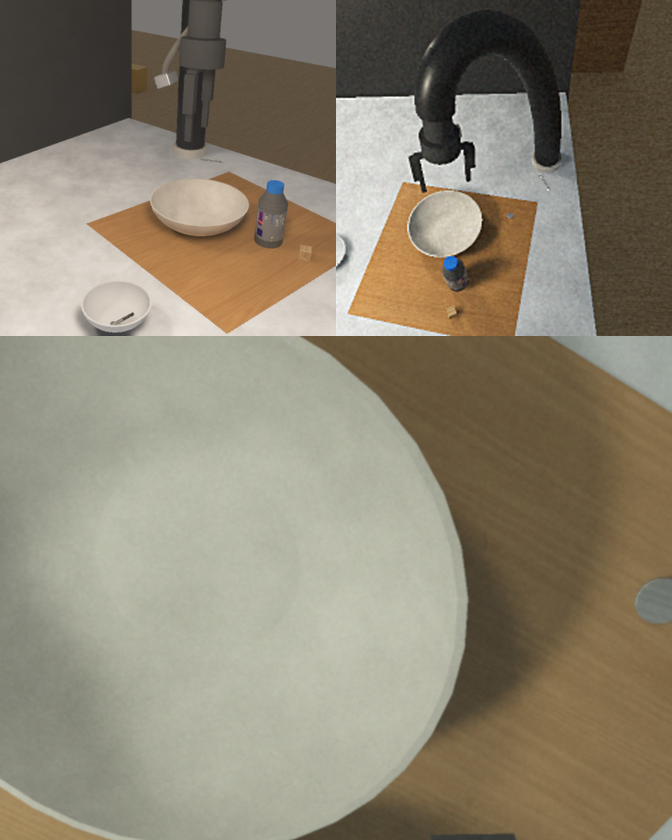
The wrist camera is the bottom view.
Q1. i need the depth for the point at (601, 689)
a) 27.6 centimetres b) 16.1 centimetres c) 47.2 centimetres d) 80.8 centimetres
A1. a

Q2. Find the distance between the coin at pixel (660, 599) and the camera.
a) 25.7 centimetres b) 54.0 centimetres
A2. a

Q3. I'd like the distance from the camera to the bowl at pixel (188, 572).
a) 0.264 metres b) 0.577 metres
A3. a

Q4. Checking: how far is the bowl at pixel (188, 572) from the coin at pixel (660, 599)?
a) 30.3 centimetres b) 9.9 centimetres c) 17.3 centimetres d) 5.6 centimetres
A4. c

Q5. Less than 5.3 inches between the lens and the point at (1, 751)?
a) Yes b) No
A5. b

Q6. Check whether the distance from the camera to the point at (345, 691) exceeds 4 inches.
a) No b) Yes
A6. b

